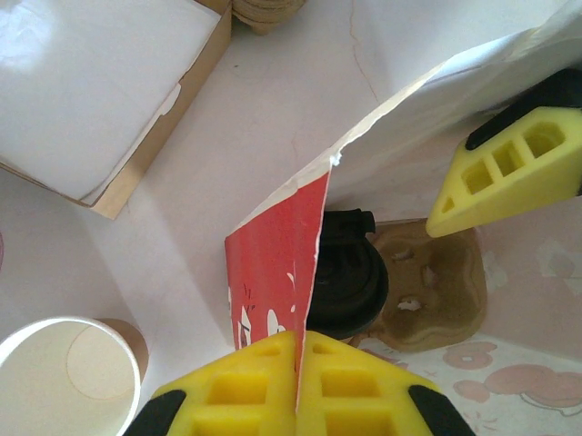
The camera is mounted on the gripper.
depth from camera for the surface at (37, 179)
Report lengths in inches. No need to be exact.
11 in

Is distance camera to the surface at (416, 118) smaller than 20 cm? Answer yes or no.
yes

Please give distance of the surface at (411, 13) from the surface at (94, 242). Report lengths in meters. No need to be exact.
0.41 m

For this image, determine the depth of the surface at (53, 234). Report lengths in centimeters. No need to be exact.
30 cm

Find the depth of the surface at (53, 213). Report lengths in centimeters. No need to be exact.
30 cm

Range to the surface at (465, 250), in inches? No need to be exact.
12 in

